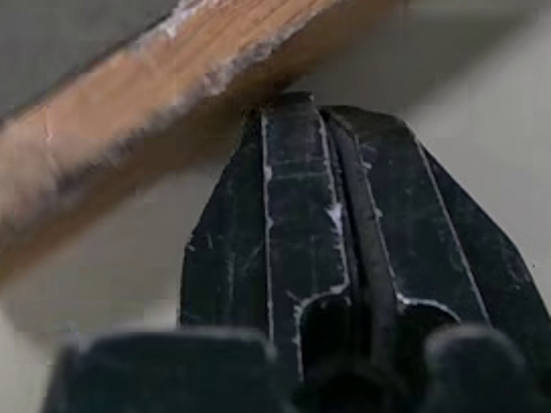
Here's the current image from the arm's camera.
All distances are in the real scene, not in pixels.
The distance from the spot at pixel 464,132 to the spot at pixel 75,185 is 2.1 inches.
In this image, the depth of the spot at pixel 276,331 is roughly 2.5 inches.
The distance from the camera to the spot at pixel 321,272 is 2.8 inches.
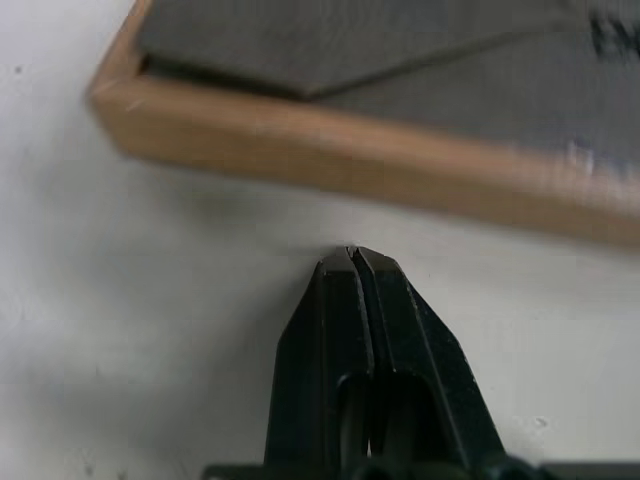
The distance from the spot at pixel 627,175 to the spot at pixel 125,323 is 4.9 inches.
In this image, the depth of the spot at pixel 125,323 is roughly 3.6 inches.
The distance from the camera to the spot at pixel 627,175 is 3.6 inches.
